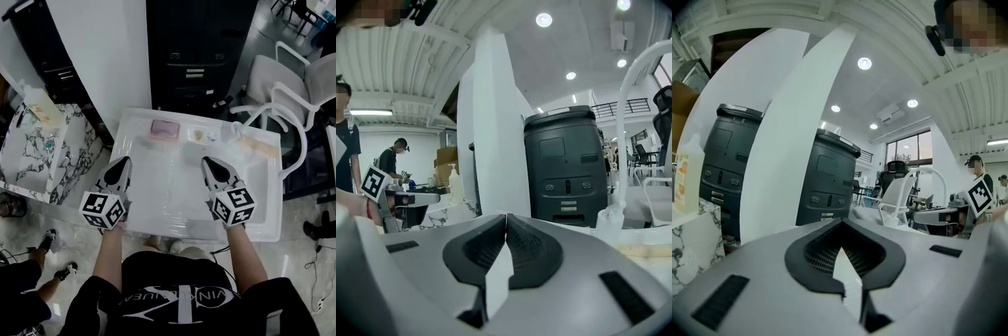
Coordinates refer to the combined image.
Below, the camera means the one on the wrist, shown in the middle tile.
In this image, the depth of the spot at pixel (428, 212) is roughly 0.458m.
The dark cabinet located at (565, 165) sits 0.552m from the camera.
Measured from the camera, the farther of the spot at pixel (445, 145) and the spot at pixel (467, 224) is the spot at pixel (445, 145).
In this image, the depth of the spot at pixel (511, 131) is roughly 0.549m.
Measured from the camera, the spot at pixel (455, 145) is 2.088m away.
